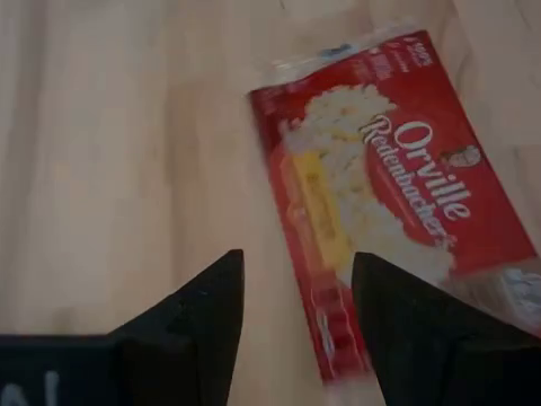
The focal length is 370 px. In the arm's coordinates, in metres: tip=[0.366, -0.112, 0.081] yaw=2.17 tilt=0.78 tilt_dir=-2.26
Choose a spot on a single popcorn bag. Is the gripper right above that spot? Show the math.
Single popcorn bag: pixel (404, 196)
Where the gripper would land: (332, 302)
Offset right in the image ≈ 0.039 m
Offset up in the image ≈ 0.048 m
Image right, in the arm's axes = (cos(yaw), sin(yaw)) = (cos(2.17), sin(2.17)) = (-0.564, 0.826)
Image up, in the arm's axes = (-sin(yaw), cos(yaw)) = (-0.826, -0.564)
Move = offset right · image right + offset up · image up = 0.039 · (-0.564, 0.826) + 0.048 · (-0.826, -0.564) = (-0.062, 0.005) m
Goal = tip + move = (0.366, -0.112) + (-0.062, 0.005) = (0.304, -0.107) m
Distance to move = √((-0.062)² + 0.005²) = 0.062 m
Lined up (within 0.02 m)? 0.062 ≥ 0.02, so no
